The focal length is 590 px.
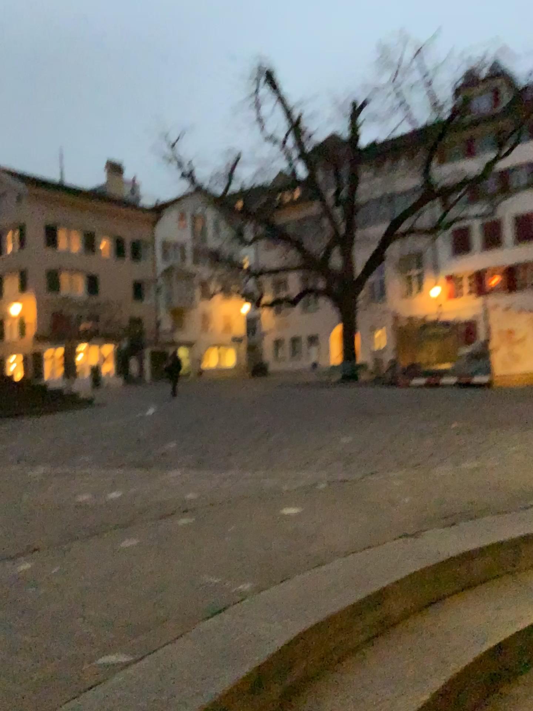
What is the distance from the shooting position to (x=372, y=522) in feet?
9.90

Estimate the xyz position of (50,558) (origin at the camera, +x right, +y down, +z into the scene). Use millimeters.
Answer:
(-1009, 986, 2779)

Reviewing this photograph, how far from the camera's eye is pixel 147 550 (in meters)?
2.77

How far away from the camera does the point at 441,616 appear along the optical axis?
2188 mm

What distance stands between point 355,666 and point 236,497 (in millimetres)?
2284

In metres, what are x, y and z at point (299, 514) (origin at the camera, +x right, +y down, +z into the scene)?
(0.20, 0.95, 3.38)

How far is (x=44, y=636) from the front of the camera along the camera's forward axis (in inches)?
71.7

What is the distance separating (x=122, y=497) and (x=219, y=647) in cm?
257

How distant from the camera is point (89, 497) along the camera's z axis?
13.4 feet

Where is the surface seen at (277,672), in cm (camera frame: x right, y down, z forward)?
(3, 86, 157)

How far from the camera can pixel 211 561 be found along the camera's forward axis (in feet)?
8.23

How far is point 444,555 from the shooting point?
8.05ft

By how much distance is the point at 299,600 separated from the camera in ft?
6.62

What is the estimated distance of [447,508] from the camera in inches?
126

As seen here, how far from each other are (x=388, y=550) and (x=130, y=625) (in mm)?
1157
